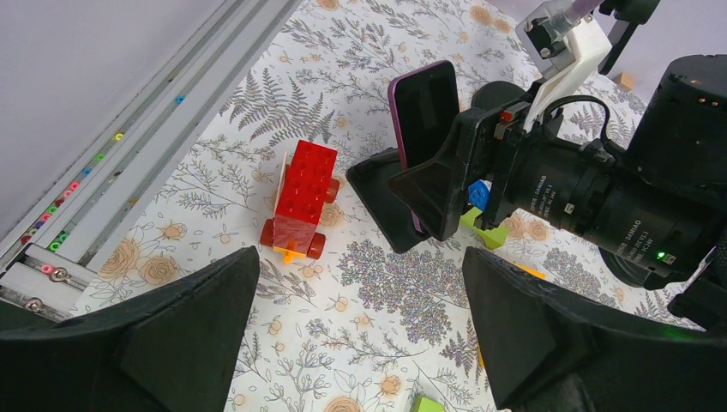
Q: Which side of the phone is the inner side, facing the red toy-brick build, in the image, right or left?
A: left
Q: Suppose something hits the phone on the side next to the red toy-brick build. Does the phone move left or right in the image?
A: right
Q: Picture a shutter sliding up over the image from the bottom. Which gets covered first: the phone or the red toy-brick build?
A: the red toy-brick build
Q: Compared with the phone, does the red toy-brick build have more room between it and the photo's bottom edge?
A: no
